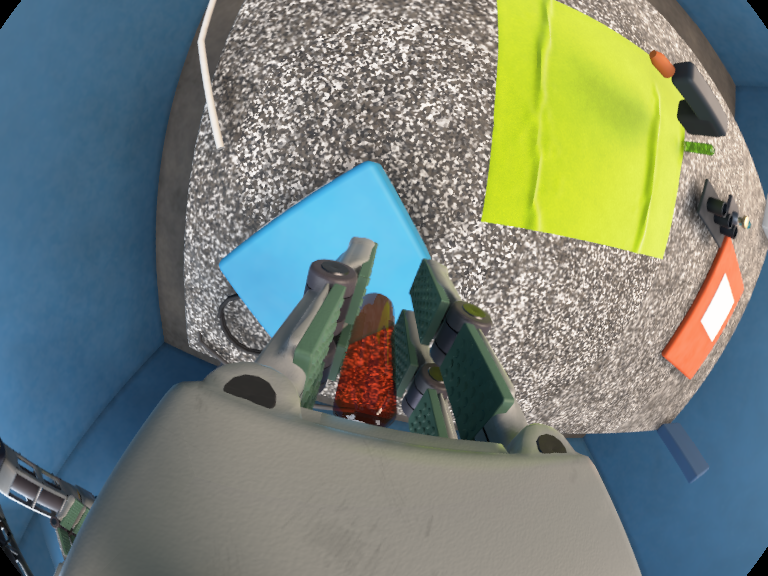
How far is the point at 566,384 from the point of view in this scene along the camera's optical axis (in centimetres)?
53.0

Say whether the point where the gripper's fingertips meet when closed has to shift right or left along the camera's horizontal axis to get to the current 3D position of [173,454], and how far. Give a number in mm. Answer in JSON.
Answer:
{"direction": "left", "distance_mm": 24}

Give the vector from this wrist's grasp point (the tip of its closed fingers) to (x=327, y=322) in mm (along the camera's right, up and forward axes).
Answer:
(-13, 3, -67)

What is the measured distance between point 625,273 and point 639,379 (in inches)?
16.54

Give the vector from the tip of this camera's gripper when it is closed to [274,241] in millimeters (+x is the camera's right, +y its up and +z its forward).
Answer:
(-100, 53, 112)

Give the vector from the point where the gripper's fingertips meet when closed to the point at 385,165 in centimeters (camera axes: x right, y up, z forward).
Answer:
(0.2, 17.8, 22.8)

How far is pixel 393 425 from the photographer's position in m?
1.649

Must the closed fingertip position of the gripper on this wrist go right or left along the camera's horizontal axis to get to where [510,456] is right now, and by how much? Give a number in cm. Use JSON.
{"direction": "right", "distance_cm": 2.1}

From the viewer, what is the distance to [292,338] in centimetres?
5.3

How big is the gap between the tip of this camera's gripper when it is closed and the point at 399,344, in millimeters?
18

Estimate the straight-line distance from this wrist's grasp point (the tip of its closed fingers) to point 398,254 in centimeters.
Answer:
12.3

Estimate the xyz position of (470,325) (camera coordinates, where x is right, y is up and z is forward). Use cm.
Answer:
(2.7, -1.2, 8.4)

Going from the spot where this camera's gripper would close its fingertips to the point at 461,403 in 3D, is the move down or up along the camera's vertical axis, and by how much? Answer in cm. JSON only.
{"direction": "down", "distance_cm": 2.1}

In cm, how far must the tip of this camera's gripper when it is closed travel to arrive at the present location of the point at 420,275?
2.4

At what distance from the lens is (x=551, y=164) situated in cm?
34.1

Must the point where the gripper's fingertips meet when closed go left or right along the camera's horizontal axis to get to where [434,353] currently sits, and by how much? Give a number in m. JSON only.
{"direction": "right", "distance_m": 0.018}

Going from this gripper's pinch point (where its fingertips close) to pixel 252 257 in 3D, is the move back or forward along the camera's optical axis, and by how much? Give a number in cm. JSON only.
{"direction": "forward", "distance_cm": 11.8}

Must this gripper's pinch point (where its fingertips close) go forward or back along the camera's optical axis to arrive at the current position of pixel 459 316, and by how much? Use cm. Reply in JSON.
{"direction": "back", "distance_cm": 4.1}

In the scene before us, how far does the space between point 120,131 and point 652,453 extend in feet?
12.181

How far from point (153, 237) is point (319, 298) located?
1.705 meters
